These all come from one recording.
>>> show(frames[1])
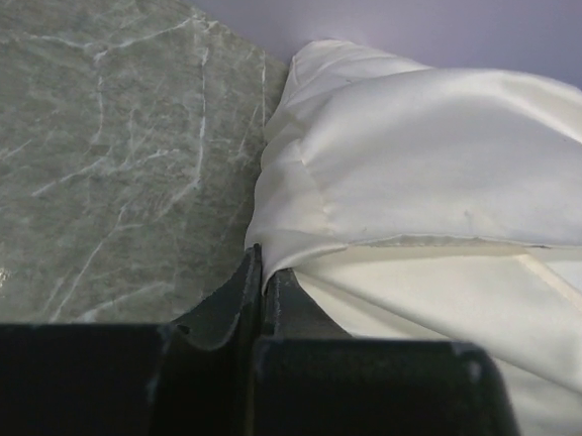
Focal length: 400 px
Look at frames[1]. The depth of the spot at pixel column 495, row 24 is 54 cm.
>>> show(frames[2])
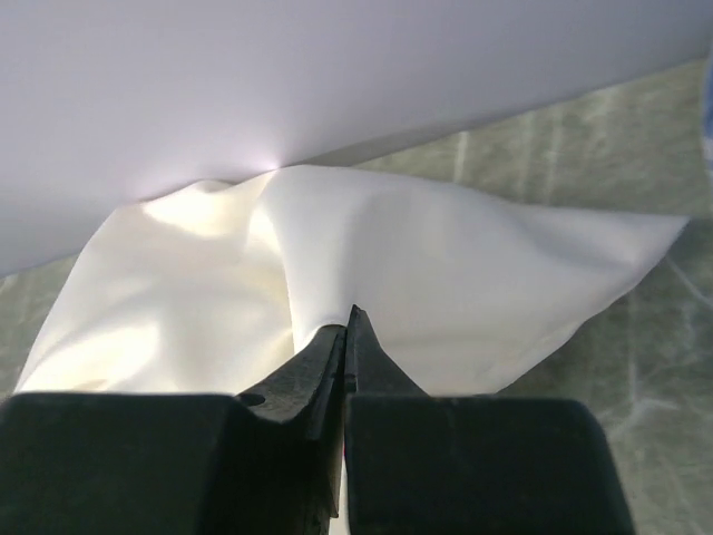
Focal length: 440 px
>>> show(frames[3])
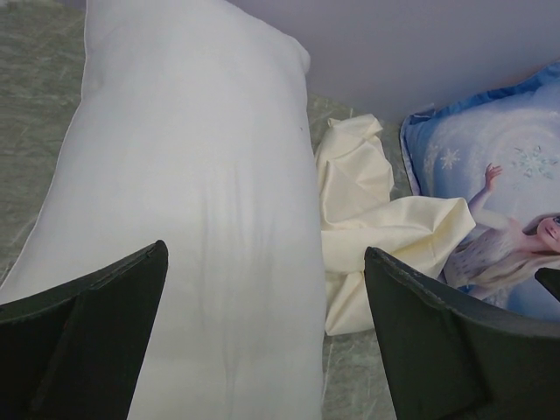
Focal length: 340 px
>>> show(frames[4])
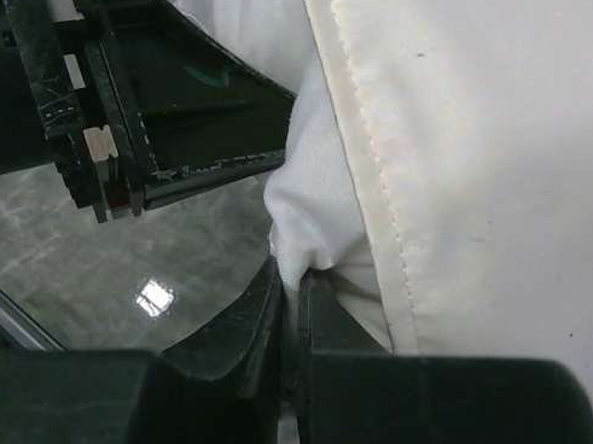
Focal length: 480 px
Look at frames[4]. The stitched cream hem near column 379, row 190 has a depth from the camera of 12 cm.
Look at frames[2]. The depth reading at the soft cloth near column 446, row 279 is 21 cm.
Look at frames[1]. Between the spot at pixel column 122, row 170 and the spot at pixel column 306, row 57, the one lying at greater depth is the spot at pixel column 306, row 57.
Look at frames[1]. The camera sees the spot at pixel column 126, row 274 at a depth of 41 cm.
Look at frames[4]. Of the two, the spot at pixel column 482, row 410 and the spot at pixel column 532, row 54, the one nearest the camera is the spot at pixel column 482, row 410.
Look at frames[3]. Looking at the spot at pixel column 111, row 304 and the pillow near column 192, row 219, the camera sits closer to the spot at pixel column 111, row 304.
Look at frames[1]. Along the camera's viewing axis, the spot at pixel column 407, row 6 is 53 cm out.
